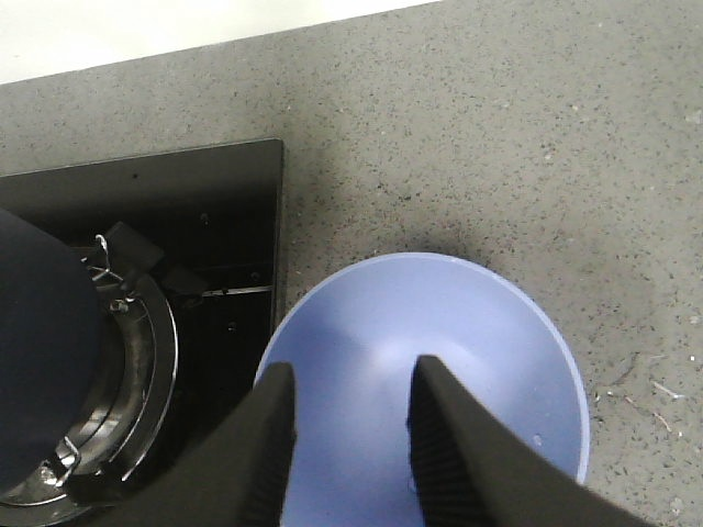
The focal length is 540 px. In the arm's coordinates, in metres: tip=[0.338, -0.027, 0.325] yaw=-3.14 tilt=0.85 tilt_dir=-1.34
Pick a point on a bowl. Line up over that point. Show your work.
Bowl: at (368, 351)
Spot straight below the gripper: (451, 467)
Gap right in the image ≈ -0.039 m
Gap up in the image ≈ 0.062 m
Image right, in the arm's axes = (cos(yaw), sin(yaw)) = (cos(-3.14), sin(-3.14)) = (-1.000, -0.002)
Image up, in the arm's axes = (-sin(yaw), cos(yaw)) = (0.002, -1.000)
Move = gap right × image right + gap up × image up = -0.039 × (-1.000, -0.002) + 0.062 × (0.002, -1.000) = (0.039, -0.062) m
New position = tip + move = (0.338, -0.027) + (0.039, -0.062) = (0.377, -0.089) m
Distance to move = √(0.039² + (-0.062)²) = 0.073 m
Already lined up (within 0.02 m)? 0.073 ≥ 0.02, so no
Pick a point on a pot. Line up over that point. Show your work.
Pot: at (44, 351)
Spot straight below the gripper: (451, 467)
Gap right in the image ≈ -0.173 m
Gap up in the image ≈ 0.051 m
Image right, in the arm's axes = (cos(yaw), sin(yaw)) = (cos(-3.14), sin(-3.14)) = (-1.000, -0.002)
Image up, in the arm's axes = (-sin(yaw), cos(yaw)) = (0.002, -1.000)
Move = gap right × image right + gap up × image up = -0.173 × (-1.000, -0.002) + 0.051 × (0.002, -1.000) = (0.173, -0.051) m
New position = tip + move = (0.338, -0.027) + (0.173, -0.051) = (0.511, -0.078) m
Distance to move = √(0.173² + (-0.051)²) = 0.180 m
Already lined up (within 0.02 m)? 0.180 ≥ 0.02, so no
